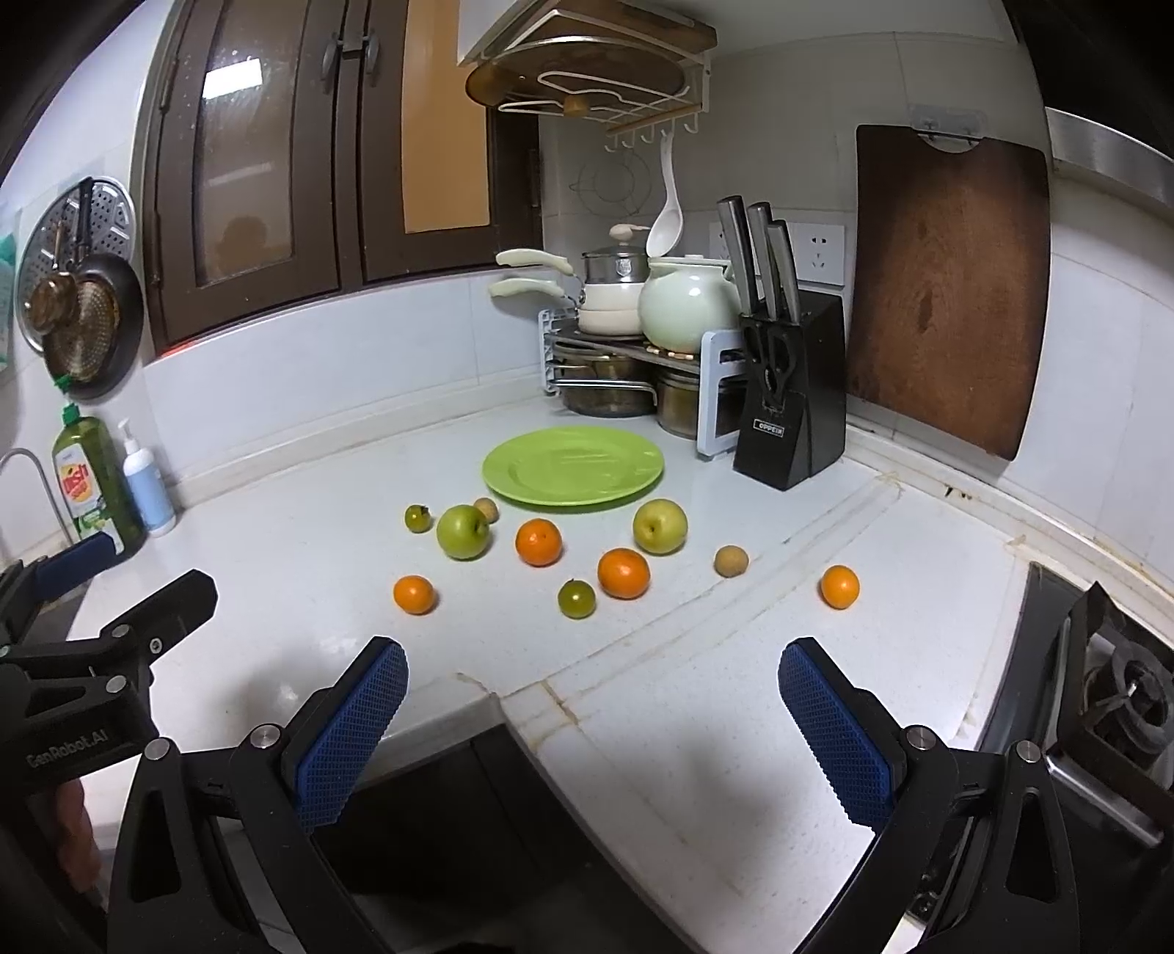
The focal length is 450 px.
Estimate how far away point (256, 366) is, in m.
0.54
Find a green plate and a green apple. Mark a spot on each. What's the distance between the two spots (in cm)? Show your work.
Green plate: at (556, 465), depth ≈ 57.3 cm
Green apple: at (662, 525), depth ≈ 38.9 cm
Difference in the image plane ≈ 12.6 cm
Depth difference = 57.3 - 38.9 = 18.4 cm
Distance = √(difference in the image plane² + depth difference²) = √(12.6² + 18.4²) = 22.3 cm
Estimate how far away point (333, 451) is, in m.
0.66
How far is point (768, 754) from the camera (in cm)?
22.8
